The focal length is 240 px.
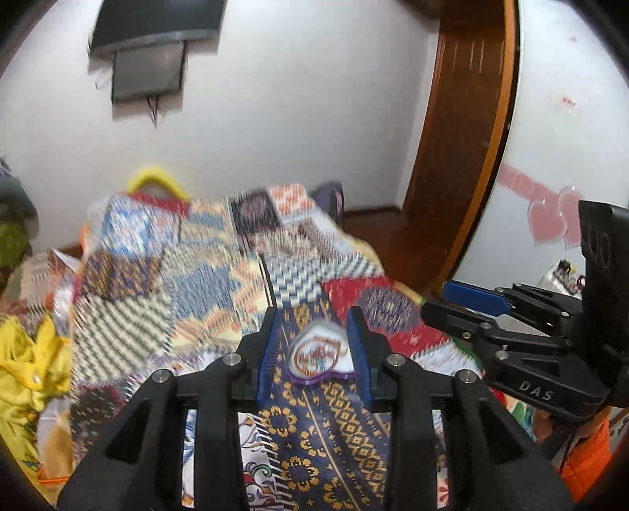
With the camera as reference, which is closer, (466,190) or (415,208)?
(466,190)

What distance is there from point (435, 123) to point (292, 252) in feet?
5.916

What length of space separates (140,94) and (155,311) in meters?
1.140

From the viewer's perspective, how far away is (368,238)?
183.7cm

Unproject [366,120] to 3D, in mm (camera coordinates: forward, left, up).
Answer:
(1573, -377, 989)

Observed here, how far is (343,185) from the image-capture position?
182.9 centimetres

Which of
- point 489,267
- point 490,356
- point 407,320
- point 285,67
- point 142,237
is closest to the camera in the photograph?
point 490,356

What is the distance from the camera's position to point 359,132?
1.610 metres

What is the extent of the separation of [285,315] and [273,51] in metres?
1.411

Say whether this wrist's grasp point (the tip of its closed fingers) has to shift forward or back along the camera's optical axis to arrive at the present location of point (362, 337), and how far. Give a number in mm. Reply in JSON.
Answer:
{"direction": "back", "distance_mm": 33}

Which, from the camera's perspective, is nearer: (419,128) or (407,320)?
(407,320)

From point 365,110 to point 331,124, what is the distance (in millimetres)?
311

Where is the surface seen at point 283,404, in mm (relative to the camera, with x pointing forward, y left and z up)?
(247, 39, -181)

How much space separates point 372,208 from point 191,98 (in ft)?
5.651

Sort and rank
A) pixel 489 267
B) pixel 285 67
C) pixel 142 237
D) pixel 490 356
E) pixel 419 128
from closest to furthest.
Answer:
pixel 490 356 → pixel 142 237 → pixel 489 267 → pixel 285 67 → pixel 419 128

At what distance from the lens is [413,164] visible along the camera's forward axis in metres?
1.950

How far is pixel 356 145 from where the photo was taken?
1.670m

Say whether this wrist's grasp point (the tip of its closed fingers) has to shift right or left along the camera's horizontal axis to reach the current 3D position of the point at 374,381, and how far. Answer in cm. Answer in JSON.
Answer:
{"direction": "right", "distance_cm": 2.0}

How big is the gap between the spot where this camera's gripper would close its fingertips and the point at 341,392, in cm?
19.5

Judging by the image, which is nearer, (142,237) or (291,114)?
(142,237)

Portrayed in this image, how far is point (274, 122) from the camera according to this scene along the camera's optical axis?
1.286m

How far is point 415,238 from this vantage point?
1956 mm

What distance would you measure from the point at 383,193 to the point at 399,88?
975mm

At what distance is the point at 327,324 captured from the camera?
12.79 inches

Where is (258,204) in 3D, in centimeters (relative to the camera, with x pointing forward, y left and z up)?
(76.6, 18.5, 15.8)

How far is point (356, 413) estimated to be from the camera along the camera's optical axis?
0.239 m

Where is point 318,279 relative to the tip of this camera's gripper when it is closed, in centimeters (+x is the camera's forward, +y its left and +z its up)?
(31.4, -0.5, -1.3)
